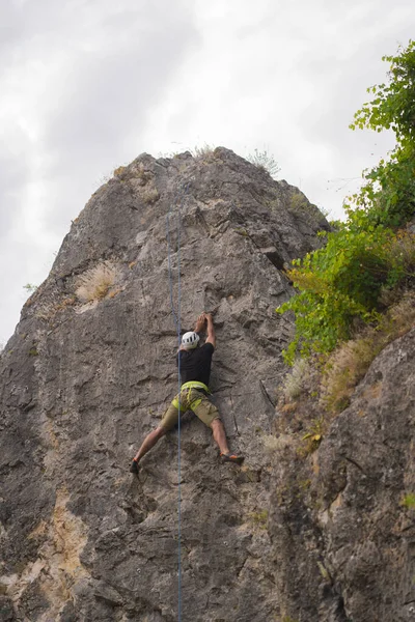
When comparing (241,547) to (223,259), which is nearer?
(241,547)

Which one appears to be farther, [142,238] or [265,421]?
[142,238]

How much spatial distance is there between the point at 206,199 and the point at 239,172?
1.11 metres

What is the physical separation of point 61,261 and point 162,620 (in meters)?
7.24

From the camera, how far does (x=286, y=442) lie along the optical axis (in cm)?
856

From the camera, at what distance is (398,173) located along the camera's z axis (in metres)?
10.2

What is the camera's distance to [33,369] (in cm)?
1295

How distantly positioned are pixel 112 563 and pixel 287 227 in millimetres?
6450

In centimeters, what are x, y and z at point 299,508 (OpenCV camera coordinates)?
(99, 213, 798)

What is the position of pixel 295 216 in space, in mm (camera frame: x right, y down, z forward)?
(1698, -1839, 14328)

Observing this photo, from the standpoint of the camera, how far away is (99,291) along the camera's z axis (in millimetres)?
13133

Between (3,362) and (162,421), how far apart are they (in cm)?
412

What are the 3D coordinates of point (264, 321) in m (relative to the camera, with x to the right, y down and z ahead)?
(0.86, 0.17, 11.31)

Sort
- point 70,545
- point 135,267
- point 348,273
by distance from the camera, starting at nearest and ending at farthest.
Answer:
point 348,273, point 70,545, point 135,267

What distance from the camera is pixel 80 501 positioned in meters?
11.2

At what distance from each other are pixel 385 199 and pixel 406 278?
6.37 ft

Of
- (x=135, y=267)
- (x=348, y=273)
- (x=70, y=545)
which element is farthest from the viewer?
(x=135, y=267)

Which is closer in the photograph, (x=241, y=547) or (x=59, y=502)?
(x=241, y=547)

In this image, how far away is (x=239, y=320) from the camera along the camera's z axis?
37.6 ft

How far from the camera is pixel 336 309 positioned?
29.3 ft

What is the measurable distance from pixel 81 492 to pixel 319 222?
7.09 metres

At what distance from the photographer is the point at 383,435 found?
7.23m

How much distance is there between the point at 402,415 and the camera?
23.4ft
